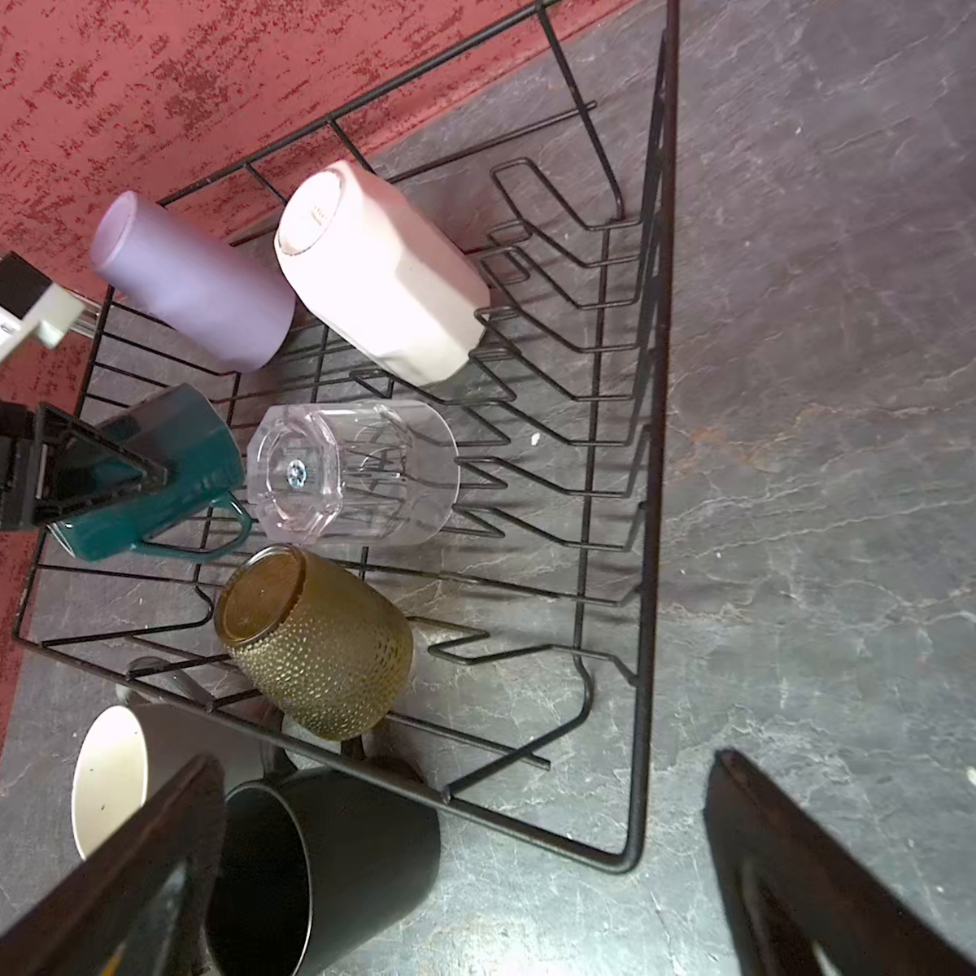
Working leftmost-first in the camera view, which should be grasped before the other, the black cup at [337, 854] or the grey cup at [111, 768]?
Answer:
the grey cup
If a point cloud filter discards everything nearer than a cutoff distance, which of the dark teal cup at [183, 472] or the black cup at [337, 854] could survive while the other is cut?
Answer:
the dark teal cup
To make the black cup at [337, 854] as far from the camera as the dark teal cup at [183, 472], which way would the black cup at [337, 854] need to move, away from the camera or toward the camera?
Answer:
away from the camera
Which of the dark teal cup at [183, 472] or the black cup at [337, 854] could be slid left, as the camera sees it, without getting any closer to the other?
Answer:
the dark teal cup
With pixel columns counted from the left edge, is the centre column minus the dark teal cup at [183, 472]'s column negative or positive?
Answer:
positive
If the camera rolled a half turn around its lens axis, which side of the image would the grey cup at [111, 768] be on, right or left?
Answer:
right
